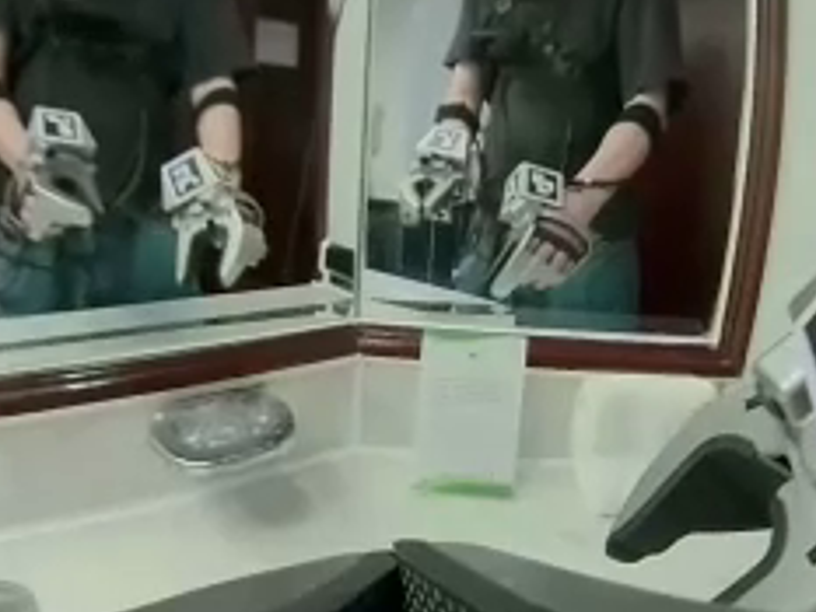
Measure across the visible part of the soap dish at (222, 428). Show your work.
Actual span: about 10.9 cm
Opposite edges: (151, 443), (292, 415)
Apparent span = sqrt((292 - 151)^2 + (443 - 415)^2) = 144 px
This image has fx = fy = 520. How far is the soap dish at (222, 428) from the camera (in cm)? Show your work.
Depth = focal length * actual span / apparent span = 520 * 10.9 / 144 = 39.4 cm
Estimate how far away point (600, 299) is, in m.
0.472
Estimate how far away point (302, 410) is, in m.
0.474
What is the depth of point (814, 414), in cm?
15.0
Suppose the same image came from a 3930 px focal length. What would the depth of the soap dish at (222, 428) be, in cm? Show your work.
Depth = focal length * actual span / apparent span = 3930 * 10.9 / 144 = 297.5 cm
